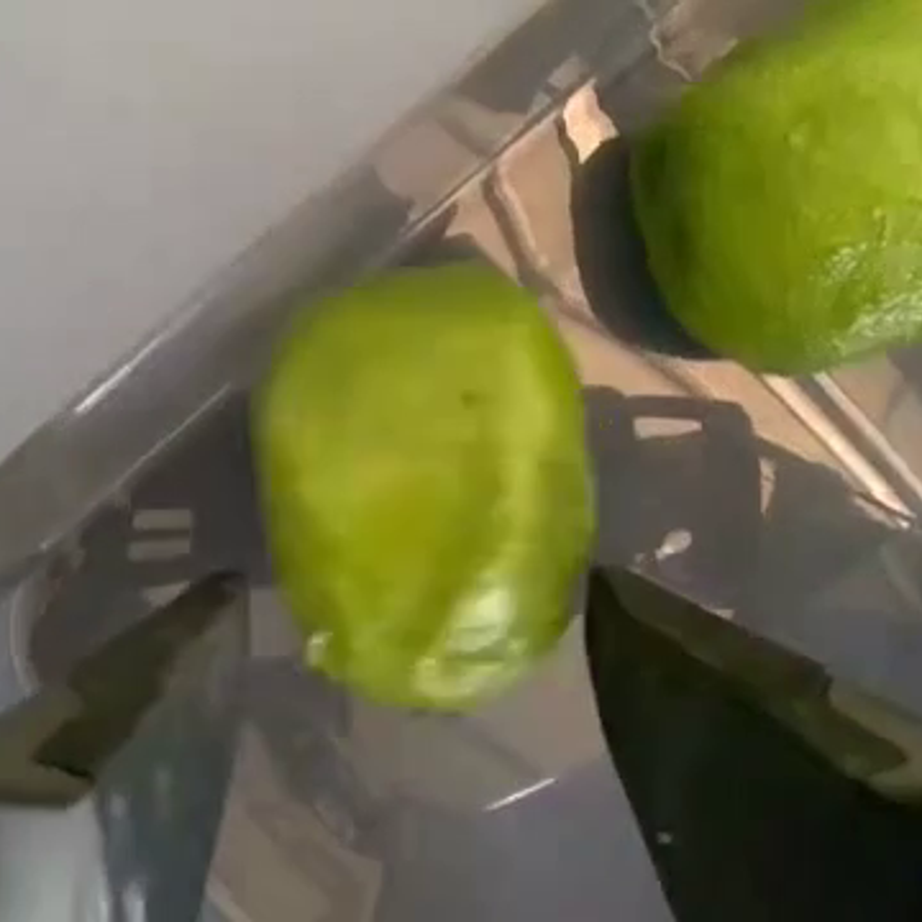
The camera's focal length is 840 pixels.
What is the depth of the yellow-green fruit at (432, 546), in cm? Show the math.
Real size ≈ 5.5 cm
Opposite edges: (402, 271), (450, 707)
Size in pixels = √((450 - 402)² + (707 - 271)²) = 439 px
Distance = focal length · real size / size in pixels = 840 · 5.5 / 439 = 10.5 cm
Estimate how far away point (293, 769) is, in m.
0.15
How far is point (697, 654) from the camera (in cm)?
7.6
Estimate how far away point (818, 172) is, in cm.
9.7
